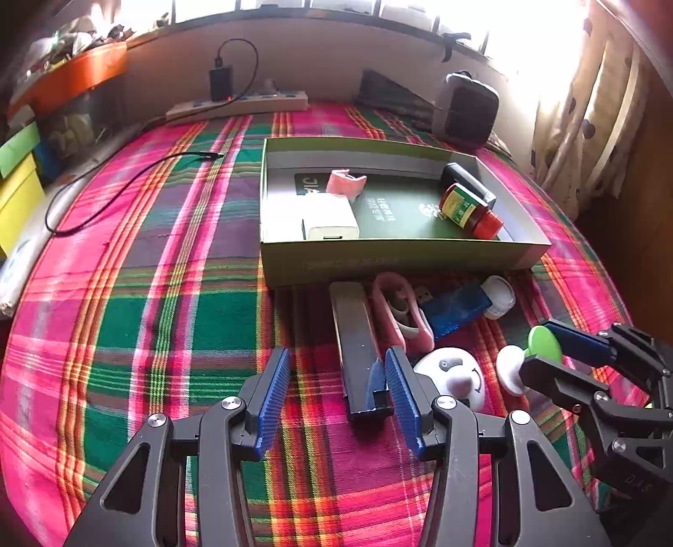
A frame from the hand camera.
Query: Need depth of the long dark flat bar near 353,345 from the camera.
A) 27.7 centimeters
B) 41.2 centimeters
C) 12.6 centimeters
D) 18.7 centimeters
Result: C)
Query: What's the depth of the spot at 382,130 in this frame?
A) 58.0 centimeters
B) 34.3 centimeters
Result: B)
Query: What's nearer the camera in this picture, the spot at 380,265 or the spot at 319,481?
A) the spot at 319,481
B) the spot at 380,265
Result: A)
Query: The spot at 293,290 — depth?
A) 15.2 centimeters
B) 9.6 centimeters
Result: A)
